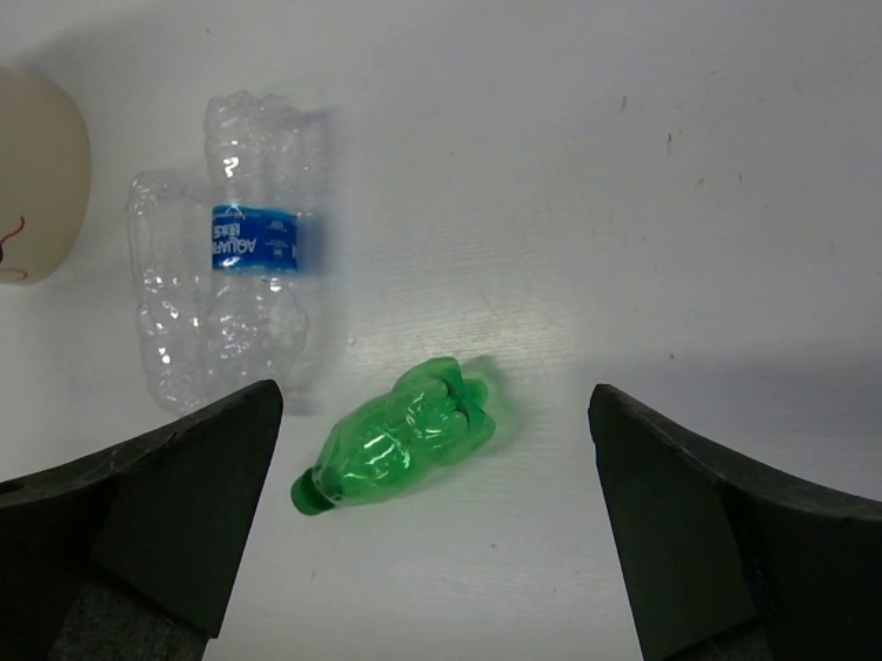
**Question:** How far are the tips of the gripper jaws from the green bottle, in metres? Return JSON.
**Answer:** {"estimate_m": 0.152}

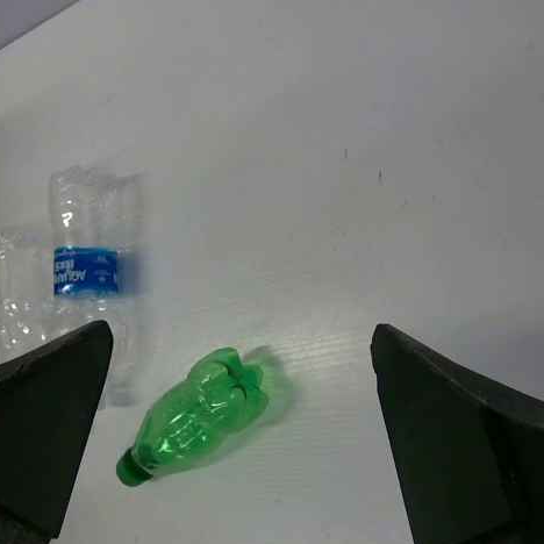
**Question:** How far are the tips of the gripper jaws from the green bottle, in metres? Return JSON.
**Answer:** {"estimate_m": 0.191}

